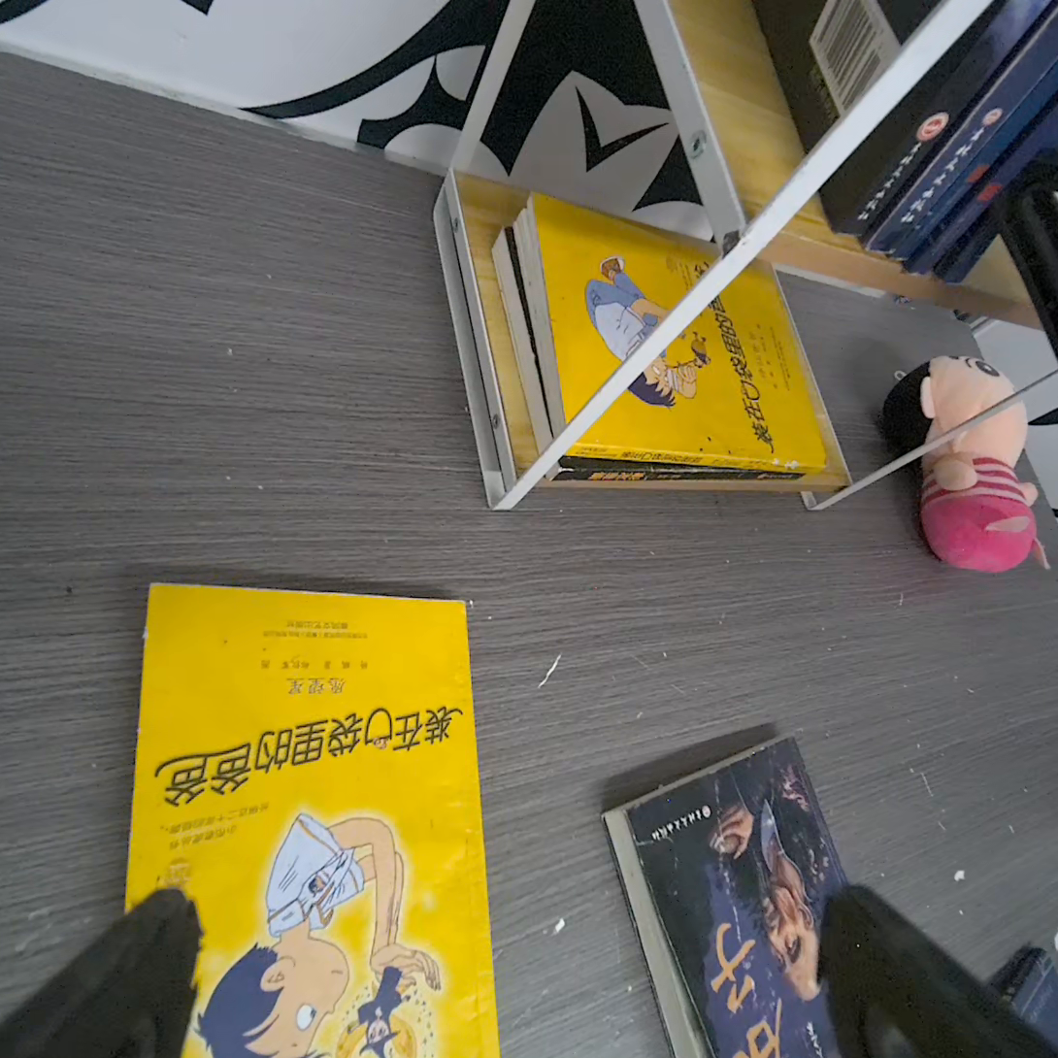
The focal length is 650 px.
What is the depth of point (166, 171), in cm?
36.0
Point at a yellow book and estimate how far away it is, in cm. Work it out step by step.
Pixel: (316, 857)
Opposite edges: (126, 885), (484, 858)
Span in pixels = √((484 − 126)² + (885 − 858)²) = 359 px
Physical span ≈ 14.2 cm
Depth = focal length × physical span / span in pixels = 650 × 14.2 / 359 = 25.7 cm
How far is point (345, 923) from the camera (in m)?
0.27
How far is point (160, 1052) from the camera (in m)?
0.09
